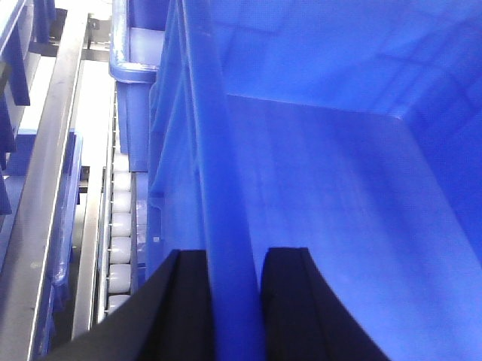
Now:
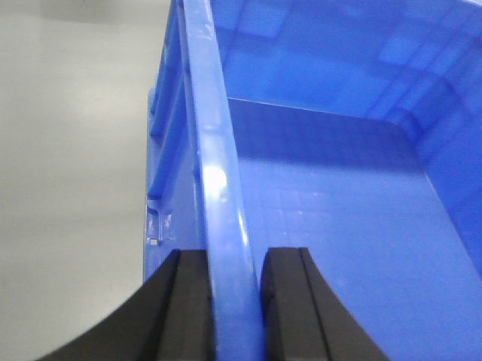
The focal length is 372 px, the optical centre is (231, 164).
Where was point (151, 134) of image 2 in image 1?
[153, 132]
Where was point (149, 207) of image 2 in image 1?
[151, 205]
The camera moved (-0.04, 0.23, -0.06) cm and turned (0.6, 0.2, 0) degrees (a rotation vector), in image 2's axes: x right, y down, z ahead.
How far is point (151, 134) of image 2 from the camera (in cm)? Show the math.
In image 1: (153, 132)
Lens distortion: small
Without the rotation = (153, 132) rotated by (-0.6, -0.2, 0) degrees = (152, 136)
Parallax in y = 136 - 134 = 2 px, too small to triangulate
Depth ≈ 43.2 cm
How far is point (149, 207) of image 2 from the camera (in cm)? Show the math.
In image 1: (151, 205)
Lens distortion: small
Without the rotation = (151, 205) rotated by (-0.6, -0.2, 0) degrees = (150, 209)
Parallax in y = 209 - 207 = 2 px, too small to triangulate
Depth ≈ 39.9 cm
